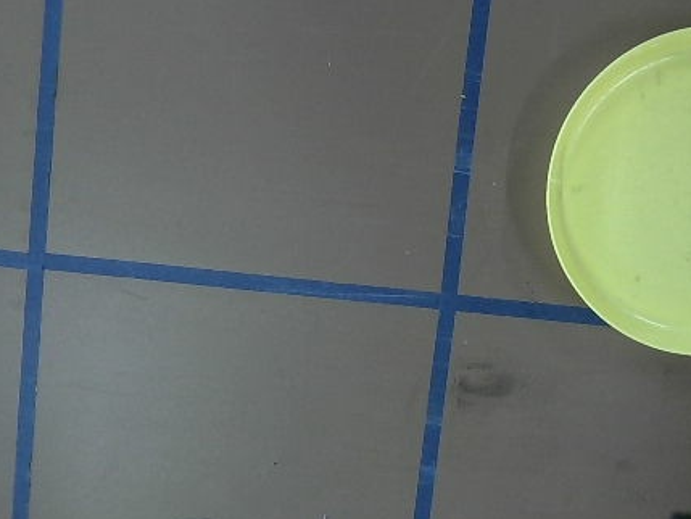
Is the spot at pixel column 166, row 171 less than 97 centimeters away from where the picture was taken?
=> yep
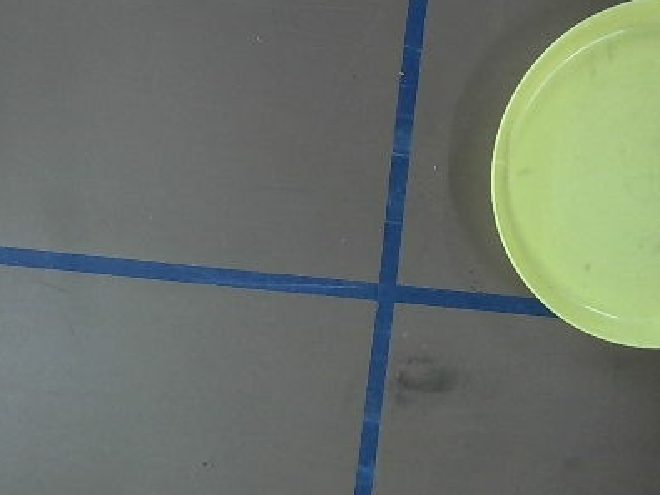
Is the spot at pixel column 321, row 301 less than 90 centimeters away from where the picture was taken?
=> yep
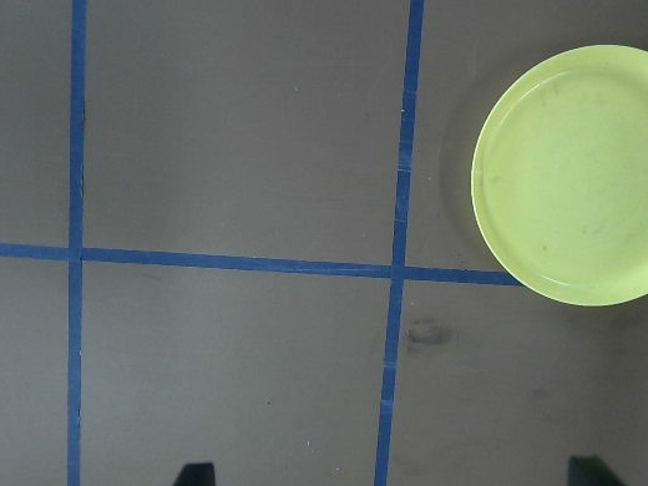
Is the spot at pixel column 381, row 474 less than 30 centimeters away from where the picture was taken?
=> nope
